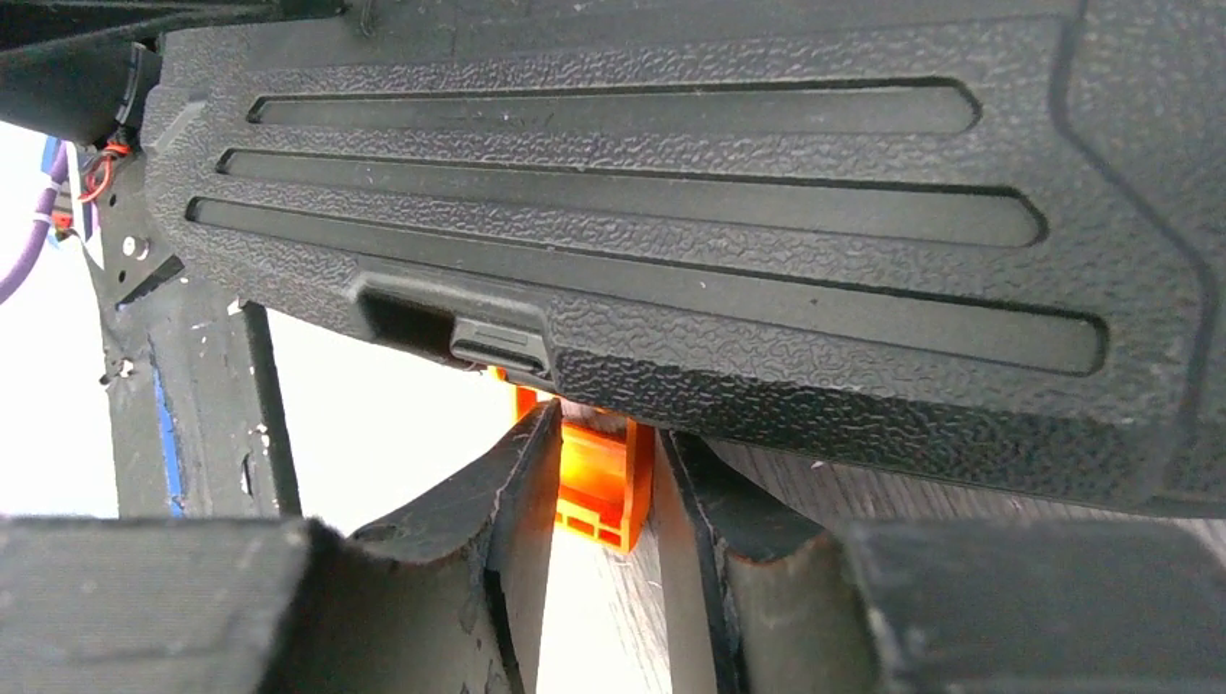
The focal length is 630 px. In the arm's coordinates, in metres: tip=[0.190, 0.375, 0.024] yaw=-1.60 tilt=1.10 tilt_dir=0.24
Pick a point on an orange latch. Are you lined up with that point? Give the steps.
Orange latch: at (606, 459)
Where the gripper would land if lowered vertically: (607, 420)
Offset right in the picture ≈ 0.000 m
Offset up in the picture ≈ -0.009 m
Picture right, in the arm's axes = (cos(yaw), sin(yaw)) = (cos(-1.60), sin(-1.60)) = (-0.029, -1.000)
Picture up, in the arm's axes = (-sin(yaw), cos(yaw)) = (1.000, -0.029)
Move = offset right × picture right + offset up × picture up = 0.000 × (-0.029, -1.000) + (-0.009) × (1.000, -0.029) = (-0.009, 0.000) m
Goal = tip + move = (0.190, 0.375) + (-0.009, 0.000) = (0.181, 0.375) m
Distance to move = √((-0.009)² + 0.000²) = 0.009 m
Lined up (within 0.02 m)? 0.009 < 0.02, so yes
